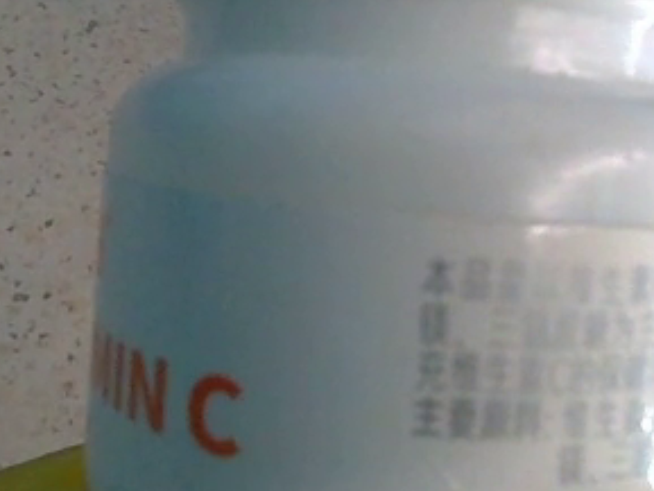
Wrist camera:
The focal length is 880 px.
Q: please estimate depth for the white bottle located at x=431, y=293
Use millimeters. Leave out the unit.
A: 49
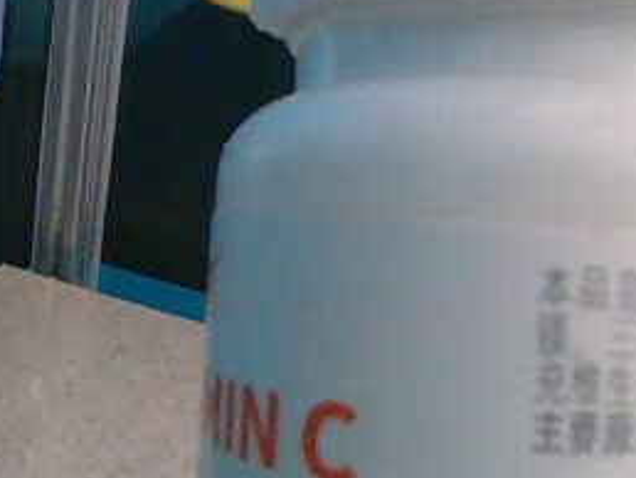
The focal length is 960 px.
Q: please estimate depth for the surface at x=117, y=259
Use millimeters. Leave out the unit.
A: 822
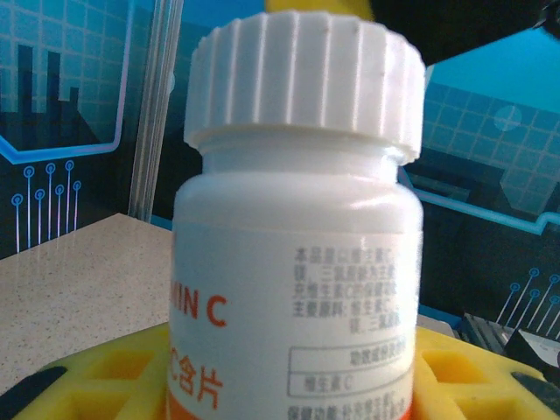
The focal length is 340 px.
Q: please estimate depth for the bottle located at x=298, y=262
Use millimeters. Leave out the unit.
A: 47
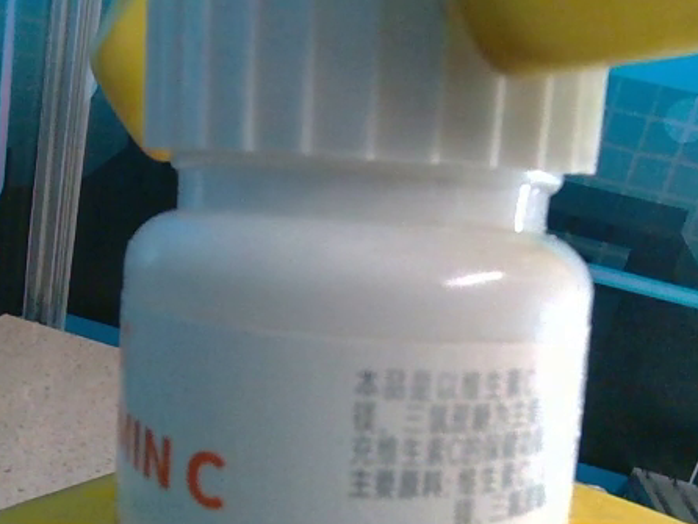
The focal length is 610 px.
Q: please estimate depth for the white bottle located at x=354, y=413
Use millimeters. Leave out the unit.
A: 45
